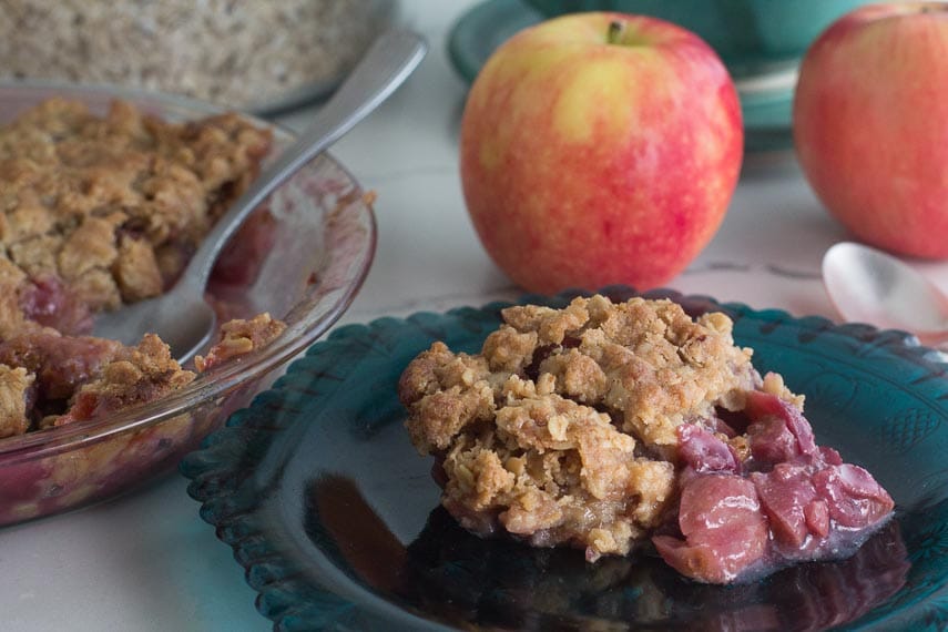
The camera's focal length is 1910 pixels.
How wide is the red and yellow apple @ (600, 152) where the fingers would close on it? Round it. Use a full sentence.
The span of the red and yellow apple @ (600, 152) from edge to edge is 0.08 m.
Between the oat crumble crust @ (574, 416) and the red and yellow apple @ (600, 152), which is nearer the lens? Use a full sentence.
Weighing the red and yellow apple @ (600, 152) against the oat crumble crust @ (574, 416) for camera distance, the nearer is the oat crumble crust.
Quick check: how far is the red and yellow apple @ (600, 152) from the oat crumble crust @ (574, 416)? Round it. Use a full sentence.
The actual distance between the red and yellow apple @ (600, 152) and the oat crumble crust @ (574, 416) is close to 0.12 m.
